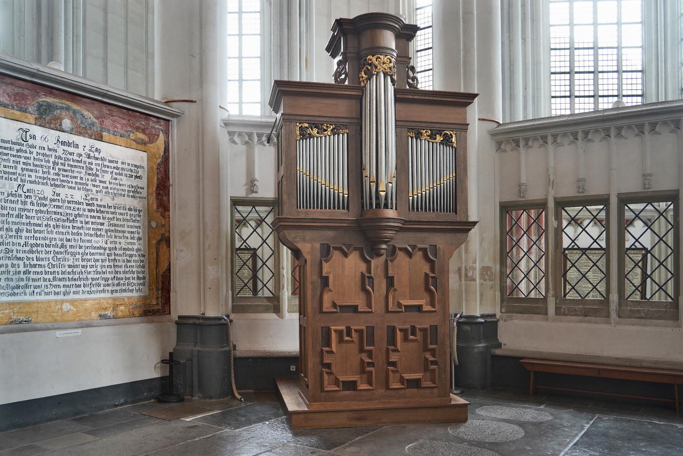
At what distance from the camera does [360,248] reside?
6.91 metres

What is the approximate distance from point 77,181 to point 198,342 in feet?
8.79

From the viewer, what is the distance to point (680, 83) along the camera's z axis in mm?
11430

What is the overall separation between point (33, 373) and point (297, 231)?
129 inches

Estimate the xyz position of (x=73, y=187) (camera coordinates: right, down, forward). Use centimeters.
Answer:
(-322, -48, 706)

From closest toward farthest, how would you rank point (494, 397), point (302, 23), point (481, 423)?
point (481, 423) → point (494, 397) → point (302, 23)

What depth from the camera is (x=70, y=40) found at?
36.7 ft

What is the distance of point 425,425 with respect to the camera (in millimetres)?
6605

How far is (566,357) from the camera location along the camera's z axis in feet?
26.7

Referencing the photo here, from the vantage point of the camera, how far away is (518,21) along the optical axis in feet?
38.7

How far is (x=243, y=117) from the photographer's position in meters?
9.02

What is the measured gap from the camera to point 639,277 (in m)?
8.32

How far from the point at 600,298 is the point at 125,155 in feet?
22.6

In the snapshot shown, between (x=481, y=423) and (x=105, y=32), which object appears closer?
(x=481, y=423)

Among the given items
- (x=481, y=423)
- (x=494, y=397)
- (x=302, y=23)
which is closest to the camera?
(x=481, y=423)

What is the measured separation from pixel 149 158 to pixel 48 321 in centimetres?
253

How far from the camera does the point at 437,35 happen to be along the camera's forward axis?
927 cm

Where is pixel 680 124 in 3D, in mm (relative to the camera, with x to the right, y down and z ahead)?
(4557, -1391, 7906)

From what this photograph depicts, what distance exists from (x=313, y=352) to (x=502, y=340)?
143 inches

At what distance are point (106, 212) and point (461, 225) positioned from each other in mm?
4445

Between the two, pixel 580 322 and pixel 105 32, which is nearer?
pixel 580 322

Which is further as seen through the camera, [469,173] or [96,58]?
[96,58]

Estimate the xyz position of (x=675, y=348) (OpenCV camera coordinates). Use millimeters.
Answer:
(4387, 1581, 7746)
